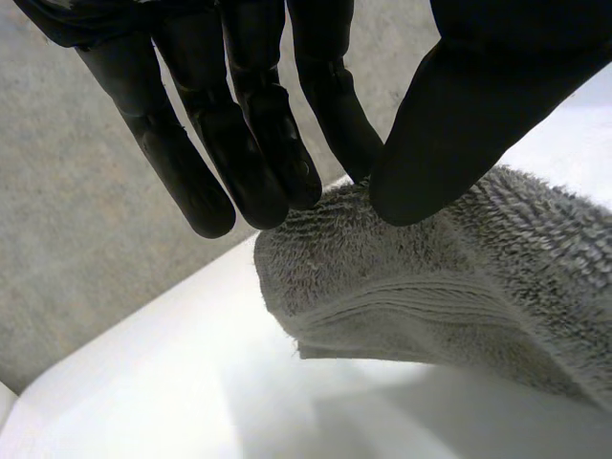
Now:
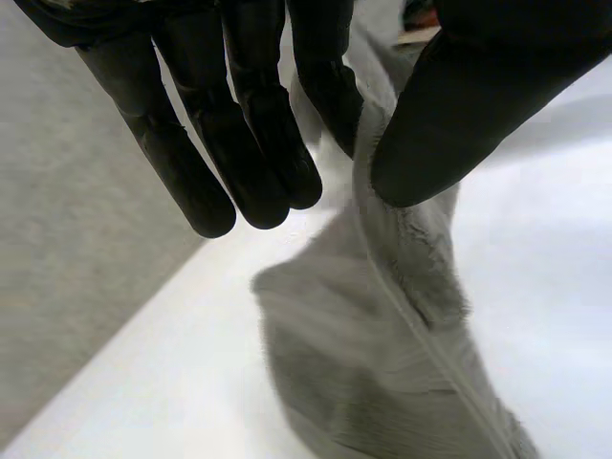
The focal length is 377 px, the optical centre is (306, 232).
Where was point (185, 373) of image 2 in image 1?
[262, 339]
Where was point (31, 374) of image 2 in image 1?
[105, 290]
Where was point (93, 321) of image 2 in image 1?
[173, 254]
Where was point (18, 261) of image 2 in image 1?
[118, 172]
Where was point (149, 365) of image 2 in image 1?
[222, 318]
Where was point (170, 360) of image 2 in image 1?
[247, 320]
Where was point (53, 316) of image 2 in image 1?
[137, 238]
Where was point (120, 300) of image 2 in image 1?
[205, 240]
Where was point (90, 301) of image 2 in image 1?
[175, 233]
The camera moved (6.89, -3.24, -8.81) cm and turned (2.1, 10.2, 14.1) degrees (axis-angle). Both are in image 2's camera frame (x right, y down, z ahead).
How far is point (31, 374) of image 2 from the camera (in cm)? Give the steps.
In image 1: (105, 290)
Lens distortion: small
Without the rotation = (105, 290) rotated by (-2.1, -10.2, -14.1) degrees = (33, 374)
Parallax in x = 33 − 31 = 2 px, too small to triangulate
Depth by eye ≈ 59.1 cm
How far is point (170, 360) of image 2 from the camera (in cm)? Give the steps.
In image 1: (247, 320)
Lens distortion: small
Without the rotation = (247, 320) rotated by (-2.1, -10.2, -14.1) degrees = (202, 359)
Parallax in x = 202 − 170 = 32 px
Pixels from centre = 202 − 306 = -104 px
Depth = (focal length × move right − pixels from centre × move ahead) / parallax = (377 × 6.89 − (-104) × (-8.81)) / 32 = (2597.53 − 916.24) / 32 = 1681.29 / 32 = 52.5 cm
